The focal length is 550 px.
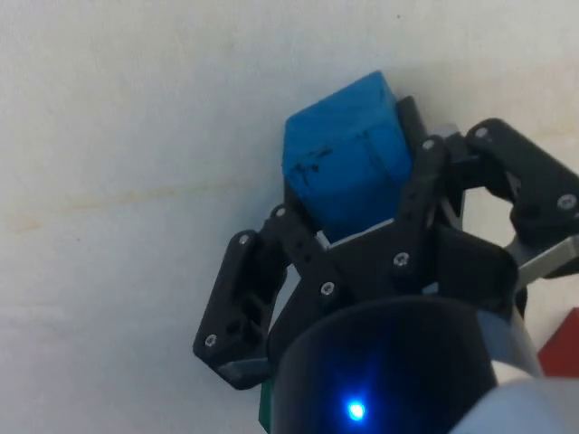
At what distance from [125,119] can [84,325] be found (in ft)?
0.50

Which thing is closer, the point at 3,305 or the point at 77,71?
the point at 77,71

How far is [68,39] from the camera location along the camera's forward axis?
0.25 m

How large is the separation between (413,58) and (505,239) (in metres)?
0.12

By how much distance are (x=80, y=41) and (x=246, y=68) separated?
74 mm

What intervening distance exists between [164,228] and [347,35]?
14.2cm

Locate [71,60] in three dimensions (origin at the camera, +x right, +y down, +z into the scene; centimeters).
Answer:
(-10.0, -7.6, 25.2)

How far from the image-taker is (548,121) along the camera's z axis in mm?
257

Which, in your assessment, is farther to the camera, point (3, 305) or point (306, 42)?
point (3, 305)

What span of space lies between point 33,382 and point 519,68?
14.32 inches

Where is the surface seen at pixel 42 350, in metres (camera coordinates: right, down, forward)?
(-0.166, 0.083, 0.370)

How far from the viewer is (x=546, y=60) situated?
240mm

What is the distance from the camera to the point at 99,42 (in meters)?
0.25

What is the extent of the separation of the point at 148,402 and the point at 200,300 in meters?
0.11

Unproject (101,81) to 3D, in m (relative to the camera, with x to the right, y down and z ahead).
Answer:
(-0.088, -0.067, 0.258)

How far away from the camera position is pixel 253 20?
23.7 centimetres

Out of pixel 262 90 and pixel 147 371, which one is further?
pixel 147 371

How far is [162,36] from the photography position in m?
0.24

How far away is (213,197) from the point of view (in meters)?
0.29

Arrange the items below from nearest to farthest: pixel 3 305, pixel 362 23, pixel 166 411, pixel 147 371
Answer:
1. pixel 362 23
2. pixel 3 305
3. pixel 147 371
4. pixel 166 411

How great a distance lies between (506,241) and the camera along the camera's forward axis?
298 mm

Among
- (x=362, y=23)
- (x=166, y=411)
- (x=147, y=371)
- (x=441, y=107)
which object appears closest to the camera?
(x=362, y=23)

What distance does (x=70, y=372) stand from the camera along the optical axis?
0.38m
